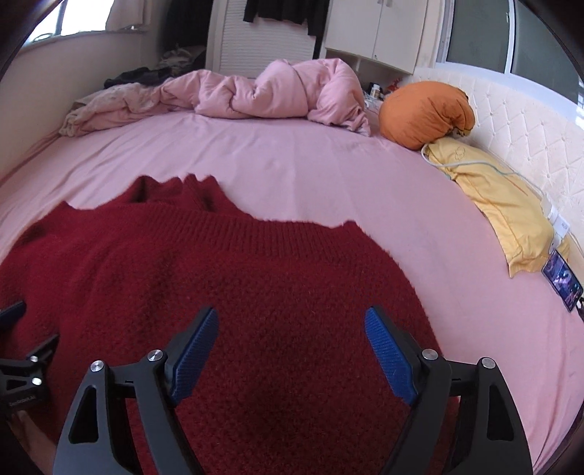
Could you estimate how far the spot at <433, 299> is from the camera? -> 21.9 centimetres
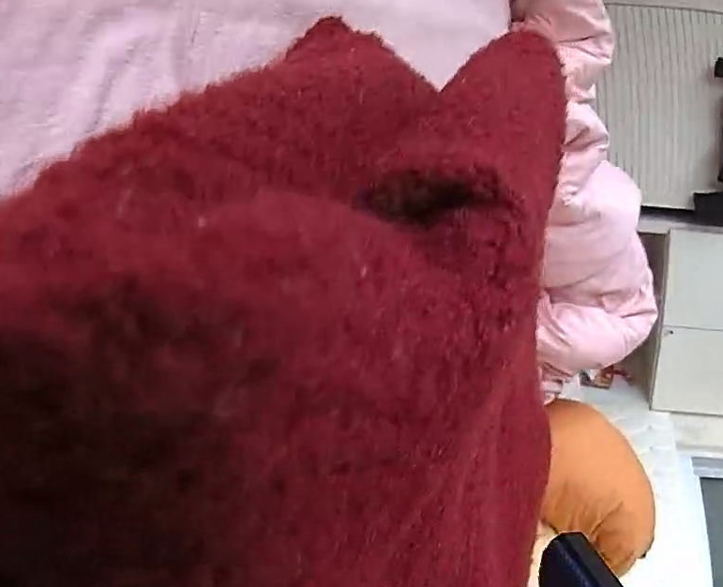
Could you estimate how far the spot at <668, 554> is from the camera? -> 131.2 centimetres
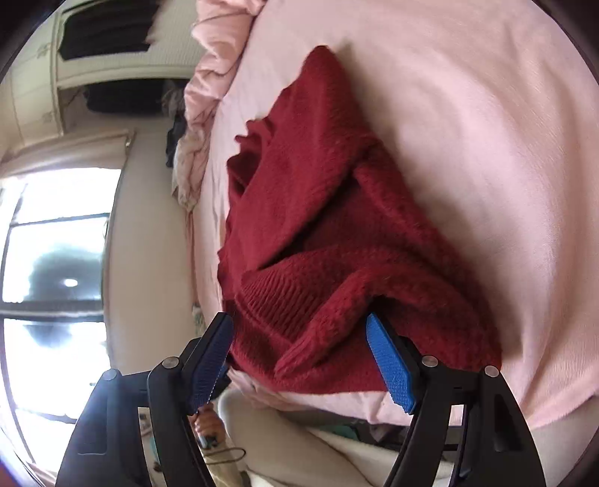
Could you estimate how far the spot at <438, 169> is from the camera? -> 11.9 centimetres
